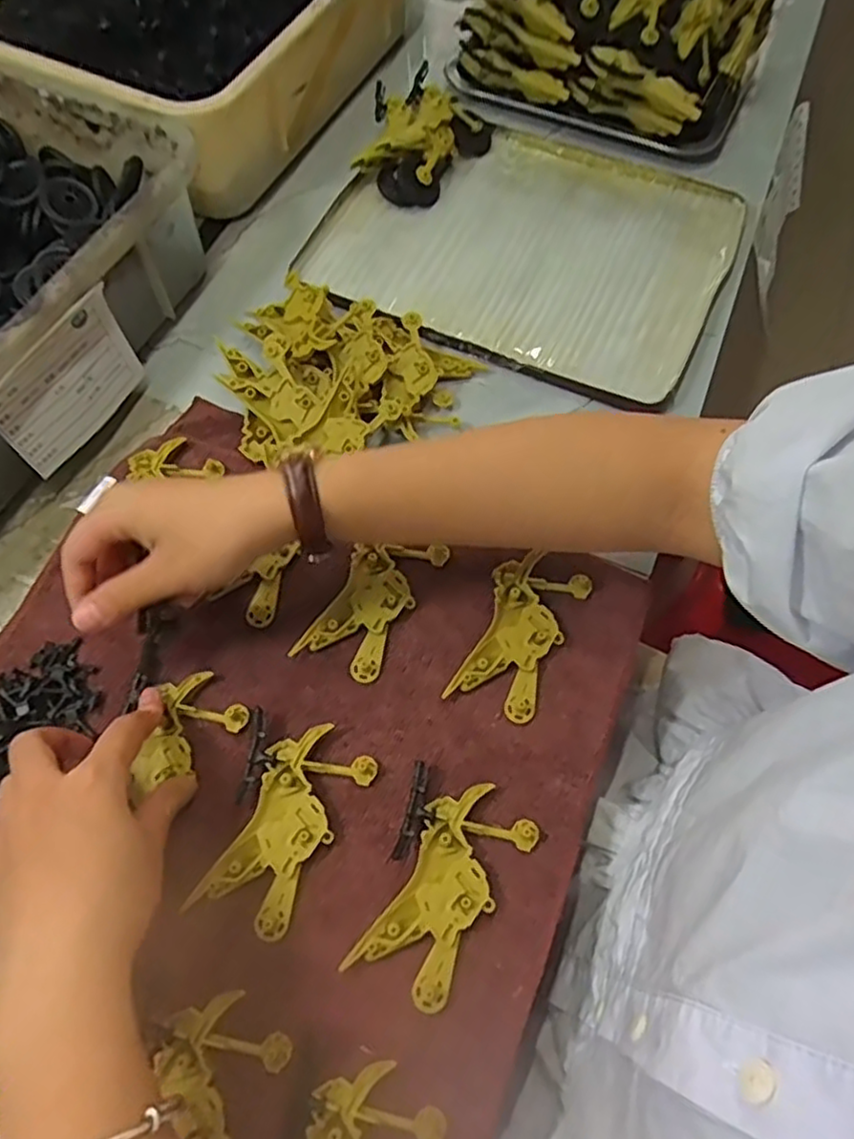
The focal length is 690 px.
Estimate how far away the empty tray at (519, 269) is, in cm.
54.3
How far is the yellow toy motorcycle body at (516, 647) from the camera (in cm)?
39.5
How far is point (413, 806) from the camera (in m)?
0.35
